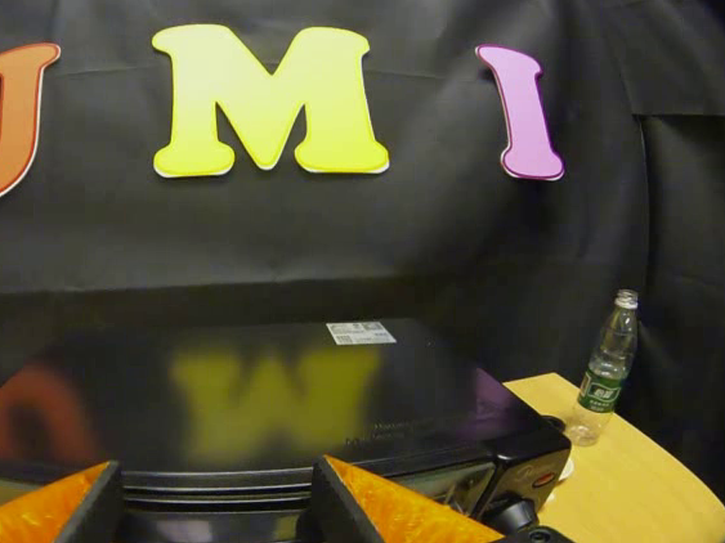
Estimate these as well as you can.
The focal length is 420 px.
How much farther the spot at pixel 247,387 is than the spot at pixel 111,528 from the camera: 11.0 centimeters.
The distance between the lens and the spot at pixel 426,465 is 14.9 centimeters.
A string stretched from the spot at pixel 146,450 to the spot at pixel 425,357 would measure 17.9 centimeters.
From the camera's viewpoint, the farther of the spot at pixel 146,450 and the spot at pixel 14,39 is the spot at pixel 14,39.
